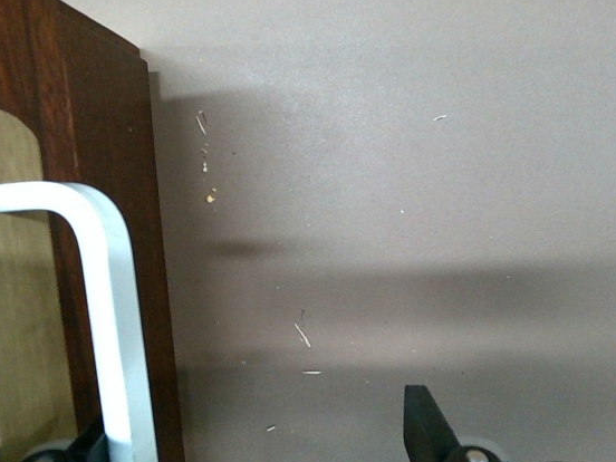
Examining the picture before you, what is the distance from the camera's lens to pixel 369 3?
0.780ft

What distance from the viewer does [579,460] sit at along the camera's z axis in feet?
0.800

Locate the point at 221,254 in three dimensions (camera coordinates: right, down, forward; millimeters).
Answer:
(-54, 15, 267)

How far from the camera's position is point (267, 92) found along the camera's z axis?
9.92 inches

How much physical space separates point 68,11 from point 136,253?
122 millimetres

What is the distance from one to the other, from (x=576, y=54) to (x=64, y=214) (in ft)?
0.811

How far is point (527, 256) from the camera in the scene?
0.237m

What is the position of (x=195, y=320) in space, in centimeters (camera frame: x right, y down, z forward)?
(-7.2, 5.7, 27.5)

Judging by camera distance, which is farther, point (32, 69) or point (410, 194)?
point (410, 194)

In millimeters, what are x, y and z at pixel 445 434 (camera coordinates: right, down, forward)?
(37, 55, 116)

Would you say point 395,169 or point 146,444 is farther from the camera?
point 395,169

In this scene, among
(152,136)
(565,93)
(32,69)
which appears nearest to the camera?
(32,69)

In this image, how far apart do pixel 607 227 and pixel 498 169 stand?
6.4 centimetres

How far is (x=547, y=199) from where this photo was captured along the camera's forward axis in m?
0.233

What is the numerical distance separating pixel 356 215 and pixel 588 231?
0.408ft

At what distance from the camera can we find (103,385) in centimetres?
11.2

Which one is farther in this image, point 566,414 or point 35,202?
point 566,414

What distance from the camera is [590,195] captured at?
22.9cm

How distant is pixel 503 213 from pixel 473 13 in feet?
0.355

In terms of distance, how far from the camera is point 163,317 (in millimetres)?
264

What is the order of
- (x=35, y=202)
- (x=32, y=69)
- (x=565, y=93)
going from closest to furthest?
(x=35, y=202)
(x=32, y=69)
(x=565, y=93)

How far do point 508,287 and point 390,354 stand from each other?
0.077 metres

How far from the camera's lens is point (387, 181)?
0.807 feet
